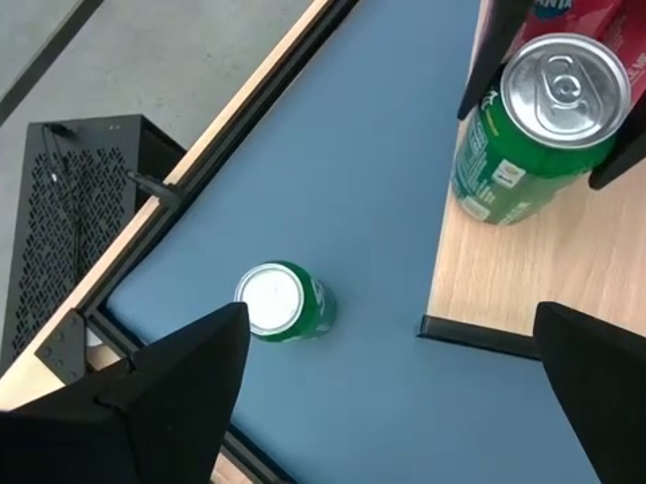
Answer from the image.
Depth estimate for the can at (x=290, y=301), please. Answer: 34.8 cm
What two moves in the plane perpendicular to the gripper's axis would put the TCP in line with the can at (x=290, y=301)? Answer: 6.1 cm to the left, then 10.5 cm down
